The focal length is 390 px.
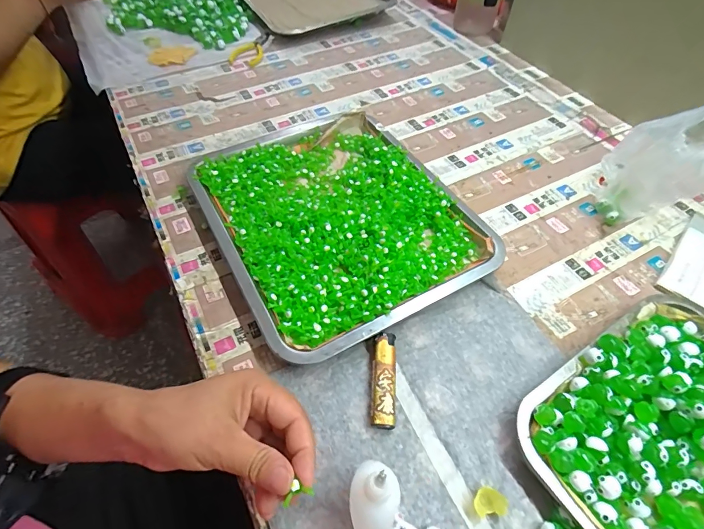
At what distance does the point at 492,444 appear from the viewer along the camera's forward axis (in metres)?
0.309

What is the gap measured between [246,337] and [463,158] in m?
0.366

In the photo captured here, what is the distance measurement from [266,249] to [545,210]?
13.09 inches

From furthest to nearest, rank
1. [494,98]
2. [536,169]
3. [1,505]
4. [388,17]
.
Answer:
[388,17] > [494,98] > [536,169] > [1,505]

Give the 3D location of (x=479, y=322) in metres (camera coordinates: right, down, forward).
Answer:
(0.122, 0.055, 0.373)

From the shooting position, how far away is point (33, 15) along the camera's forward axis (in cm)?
67.1

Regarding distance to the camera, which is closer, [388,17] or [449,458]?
[449,458]

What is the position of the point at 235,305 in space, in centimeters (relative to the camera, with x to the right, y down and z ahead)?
(-11.4, 4.0, 38.1)

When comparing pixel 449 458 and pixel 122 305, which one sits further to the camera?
pixel 122 305

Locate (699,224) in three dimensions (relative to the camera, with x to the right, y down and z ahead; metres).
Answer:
(0.400, -0.046, 0.450)

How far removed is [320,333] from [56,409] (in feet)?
0.642

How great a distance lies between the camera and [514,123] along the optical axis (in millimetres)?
576

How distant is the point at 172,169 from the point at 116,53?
0.383 metres

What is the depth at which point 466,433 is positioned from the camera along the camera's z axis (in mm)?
313

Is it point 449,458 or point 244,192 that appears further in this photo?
point 244,192

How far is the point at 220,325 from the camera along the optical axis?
36.7 centimetres

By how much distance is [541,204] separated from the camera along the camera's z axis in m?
0.476

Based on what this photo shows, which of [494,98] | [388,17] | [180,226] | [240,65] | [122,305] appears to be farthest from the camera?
[122,305]

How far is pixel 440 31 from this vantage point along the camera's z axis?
766 millimetres

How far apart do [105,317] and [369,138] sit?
3.468ft

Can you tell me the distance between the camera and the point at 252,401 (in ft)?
0.863

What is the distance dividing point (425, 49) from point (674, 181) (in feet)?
1.542

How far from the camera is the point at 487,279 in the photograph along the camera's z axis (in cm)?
39.9
